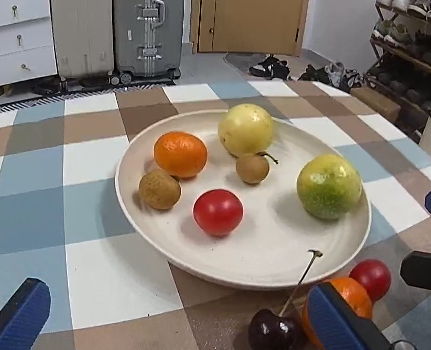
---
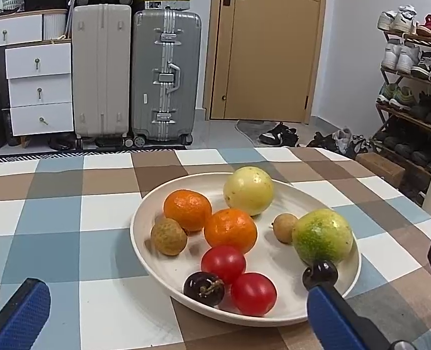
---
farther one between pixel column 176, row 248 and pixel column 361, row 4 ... pixel column 361, row 4
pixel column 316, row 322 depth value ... 11 cm
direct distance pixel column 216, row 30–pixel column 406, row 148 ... 163 cm
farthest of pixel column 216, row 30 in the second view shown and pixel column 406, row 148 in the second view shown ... pixel column 216, row 30 in the second view shown
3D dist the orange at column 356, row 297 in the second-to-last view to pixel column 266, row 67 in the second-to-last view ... 207 cm
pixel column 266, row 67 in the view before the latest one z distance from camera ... 205 cm
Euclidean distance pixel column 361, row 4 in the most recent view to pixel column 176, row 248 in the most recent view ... 270 cm
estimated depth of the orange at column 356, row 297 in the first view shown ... 17 cm
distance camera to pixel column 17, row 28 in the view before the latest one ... 128 cm
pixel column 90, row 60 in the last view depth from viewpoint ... 152 cm
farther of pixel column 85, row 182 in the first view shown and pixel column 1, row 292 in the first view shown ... pixel column 85, row 182 in the first view shown
